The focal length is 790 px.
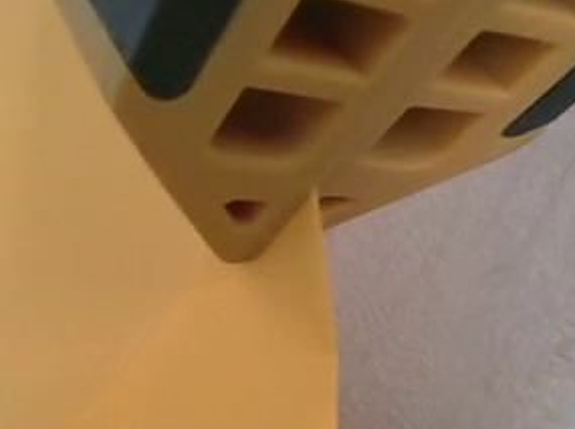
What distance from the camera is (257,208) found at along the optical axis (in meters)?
0.086

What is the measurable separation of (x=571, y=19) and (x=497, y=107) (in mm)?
12

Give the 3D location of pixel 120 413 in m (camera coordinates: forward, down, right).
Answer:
(0.142, 0.036, -0.030)

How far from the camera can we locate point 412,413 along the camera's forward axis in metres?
0.136

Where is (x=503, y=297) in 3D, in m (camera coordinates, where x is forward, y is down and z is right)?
(0.140, 0.015, 0.039)

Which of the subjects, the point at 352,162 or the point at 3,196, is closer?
the point at 352,162

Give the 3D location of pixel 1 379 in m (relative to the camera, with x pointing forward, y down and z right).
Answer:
(0.154, 0.032, -0.056)

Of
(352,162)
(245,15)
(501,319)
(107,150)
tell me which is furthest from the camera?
(107,150)

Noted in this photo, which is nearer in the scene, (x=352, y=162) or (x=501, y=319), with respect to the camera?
(x=352, y=162)

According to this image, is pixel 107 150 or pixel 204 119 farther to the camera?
pixel 107 150

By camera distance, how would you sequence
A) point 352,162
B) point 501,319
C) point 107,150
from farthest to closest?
1. point 107,150
2. point 501,319
3. point 352,162

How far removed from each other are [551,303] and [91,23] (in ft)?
0.331

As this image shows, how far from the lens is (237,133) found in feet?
0.247

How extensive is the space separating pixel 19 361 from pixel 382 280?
0.072m

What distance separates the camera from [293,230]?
0.092m

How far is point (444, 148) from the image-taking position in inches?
3.33

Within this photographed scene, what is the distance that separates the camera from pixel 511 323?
0.451 ft

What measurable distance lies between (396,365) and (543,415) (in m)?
0.027

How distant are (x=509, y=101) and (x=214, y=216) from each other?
0.032 m

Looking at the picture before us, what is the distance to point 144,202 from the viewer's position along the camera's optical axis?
0.152 metres

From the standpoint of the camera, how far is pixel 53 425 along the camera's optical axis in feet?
0.484

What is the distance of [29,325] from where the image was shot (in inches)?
6.13
